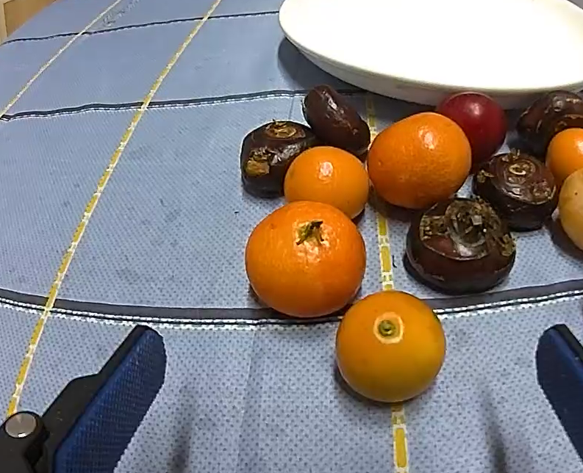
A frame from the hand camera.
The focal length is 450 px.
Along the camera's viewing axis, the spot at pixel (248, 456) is 14.3 cm out.
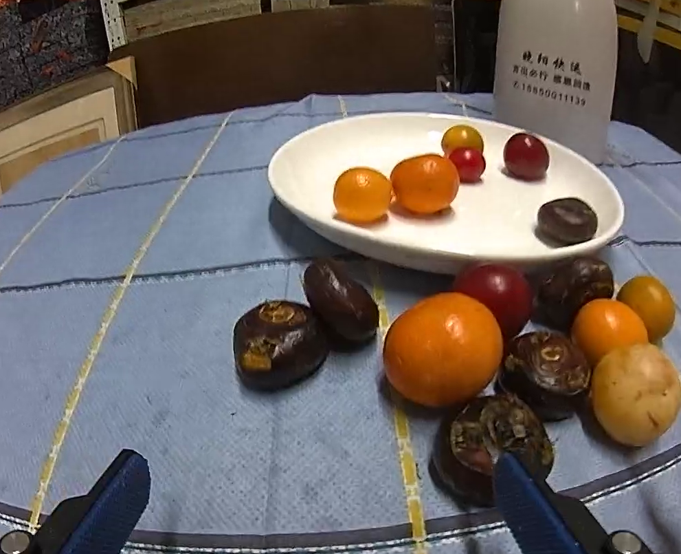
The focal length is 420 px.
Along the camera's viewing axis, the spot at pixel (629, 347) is 14.2 cm out.
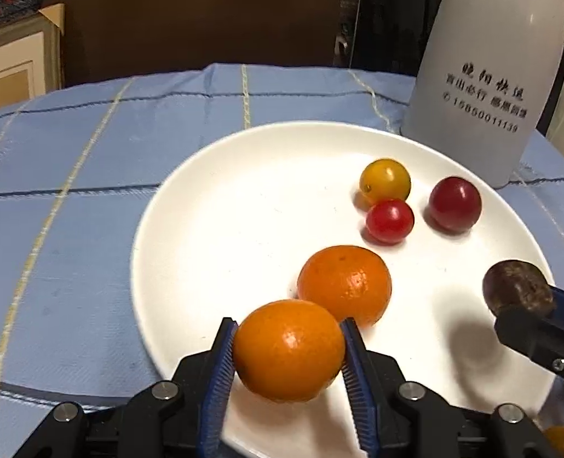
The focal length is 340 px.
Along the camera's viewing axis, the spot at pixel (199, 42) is 85.2 cm out.
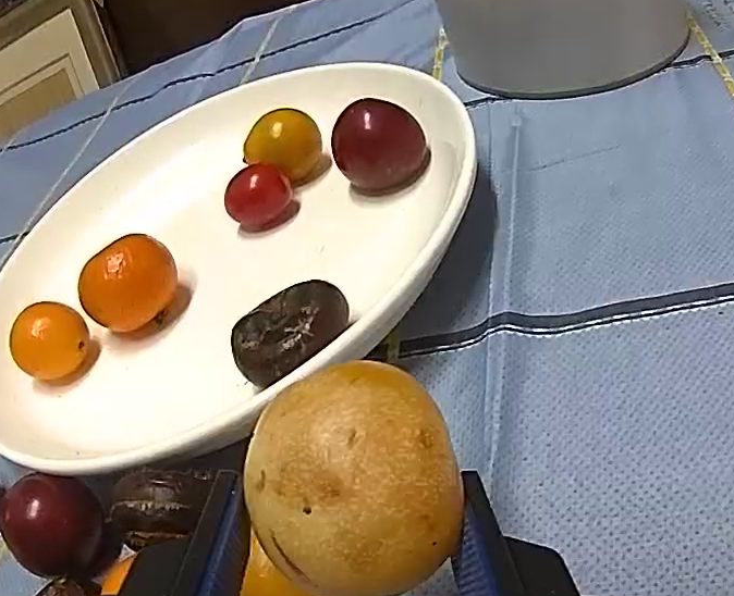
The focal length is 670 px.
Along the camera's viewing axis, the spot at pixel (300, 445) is 10.5 cm out.
